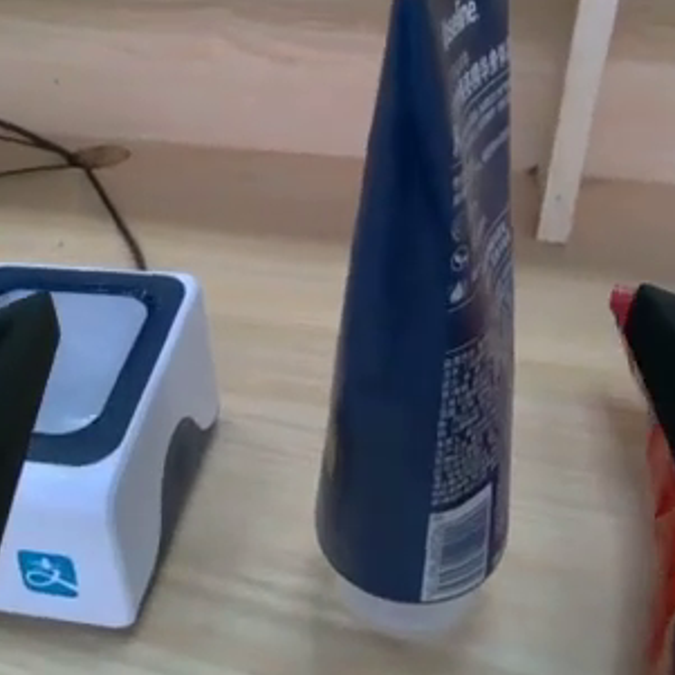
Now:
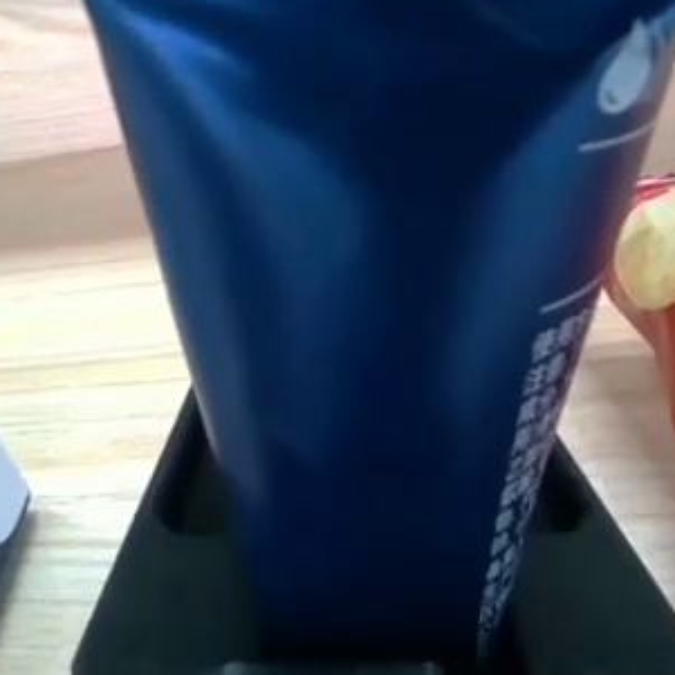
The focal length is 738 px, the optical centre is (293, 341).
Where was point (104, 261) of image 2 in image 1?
[264, 249]
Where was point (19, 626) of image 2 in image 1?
[205, 484]
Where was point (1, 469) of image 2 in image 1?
[211, 387]
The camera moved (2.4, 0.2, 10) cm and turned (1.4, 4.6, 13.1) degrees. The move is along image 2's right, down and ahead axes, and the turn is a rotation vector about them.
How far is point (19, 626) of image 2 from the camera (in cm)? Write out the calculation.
Same point in image 1: (205, 484)
Lens distortion: small
With the camera's turn undone = (205, 484) rotated by (-1.4, -4.6, -13.1) degrees = (182, 528)
Parallax in x = 182 - 19 = 163 px
Pixels from centre = 182 - 293 = -111 px
Depth = (focal length * move right - pixels from centre * move ahead) / parallax = (738 * 2.4 - (-111) * 10) / 163 = (1771.2 - (-1110)) / 163 = 2881.2 / 163 = 17.7 cm
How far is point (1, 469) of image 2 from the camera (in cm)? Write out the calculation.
Same point in image 1: (211, 387)
Lens distortion: small
With the camera's turn undone = (211, 387) rotated by (-1.4, -4.6, -13.1) degrees = (166, 430)
Parallax in x = 166 - 1 = 165 px
Pixels from centre = 166 - 293 = -127 px
Depth = (focal length * move right - pixels from centre * move ahead) / parallax = (738 * 2.4 - (-127) * 10) / 165 = (1771.2 - (-1270)) / 165 = 3041.2 / 165 = 18.4 cm
